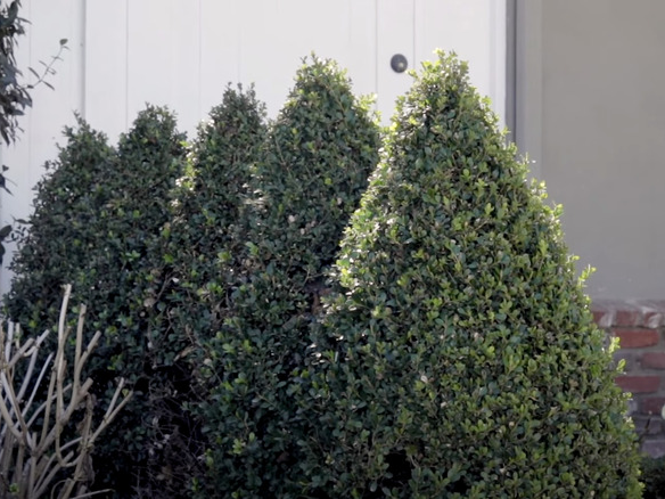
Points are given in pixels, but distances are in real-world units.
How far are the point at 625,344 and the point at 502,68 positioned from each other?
1.46m

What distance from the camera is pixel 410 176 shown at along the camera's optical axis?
2899mm

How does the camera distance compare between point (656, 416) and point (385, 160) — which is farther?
point (656, 416)

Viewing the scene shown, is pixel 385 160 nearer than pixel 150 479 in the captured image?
Yes

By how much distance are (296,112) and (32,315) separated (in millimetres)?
1364

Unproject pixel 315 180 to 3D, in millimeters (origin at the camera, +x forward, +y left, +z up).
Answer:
(3271, 47, 198)

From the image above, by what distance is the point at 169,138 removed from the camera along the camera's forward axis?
4090 millimetres

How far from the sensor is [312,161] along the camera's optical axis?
328 centimetres

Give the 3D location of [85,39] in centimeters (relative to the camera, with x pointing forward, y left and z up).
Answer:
(498, 107, 92)

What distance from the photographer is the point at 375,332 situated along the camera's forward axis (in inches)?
111

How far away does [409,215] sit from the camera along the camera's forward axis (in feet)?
9.45

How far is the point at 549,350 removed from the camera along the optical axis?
2789 mm

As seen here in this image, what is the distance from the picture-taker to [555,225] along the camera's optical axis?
115 inches

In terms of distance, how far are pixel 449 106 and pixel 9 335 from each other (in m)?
1.56

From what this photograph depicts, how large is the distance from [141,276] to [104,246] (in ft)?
0.87

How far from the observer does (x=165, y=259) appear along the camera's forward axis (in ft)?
11.8

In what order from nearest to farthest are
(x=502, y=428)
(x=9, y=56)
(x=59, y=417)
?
(x=502, y=428) → (x=59, y=417) → (x=9, y=56)

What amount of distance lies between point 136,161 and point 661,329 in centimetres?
249

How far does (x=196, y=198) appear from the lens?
12.0 ft

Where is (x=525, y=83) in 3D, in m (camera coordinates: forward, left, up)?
(5.35, -0.91, 0.78)

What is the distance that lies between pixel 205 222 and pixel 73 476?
2.85 feet

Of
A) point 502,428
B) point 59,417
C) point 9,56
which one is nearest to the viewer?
point 502,428

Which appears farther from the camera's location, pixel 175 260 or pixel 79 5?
pixel 79 5
